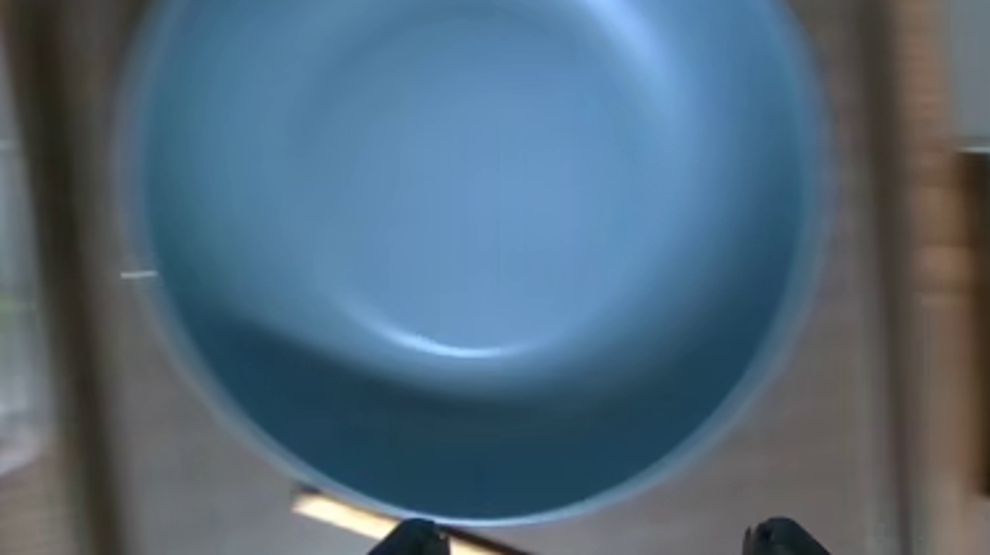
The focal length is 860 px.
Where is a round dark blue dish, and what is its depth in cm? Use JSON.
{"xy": [475, 132], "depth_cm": 28.7}
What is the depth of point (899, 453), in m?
0.352
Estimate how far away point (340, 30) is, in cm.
26.6
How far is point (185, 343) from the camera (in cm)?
21.5
